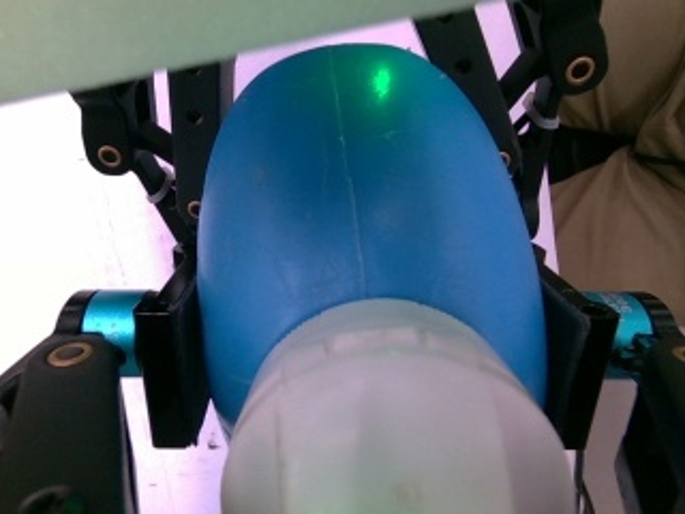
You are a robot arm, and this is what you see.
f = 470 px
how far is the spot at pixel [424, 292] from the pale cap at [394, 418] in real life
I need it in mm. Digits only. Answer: 23
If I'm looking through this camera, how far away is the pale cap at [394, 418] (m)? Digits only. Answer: 0.053
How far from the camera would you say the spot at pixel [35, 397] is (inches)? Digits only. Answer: 2.4
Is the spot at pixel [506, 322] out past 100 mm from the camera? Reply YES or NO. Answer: NO
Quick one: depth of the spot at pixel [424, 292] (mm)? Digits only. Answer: 71
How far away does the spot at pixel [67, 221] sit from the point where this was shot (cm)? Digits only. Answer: 32.3
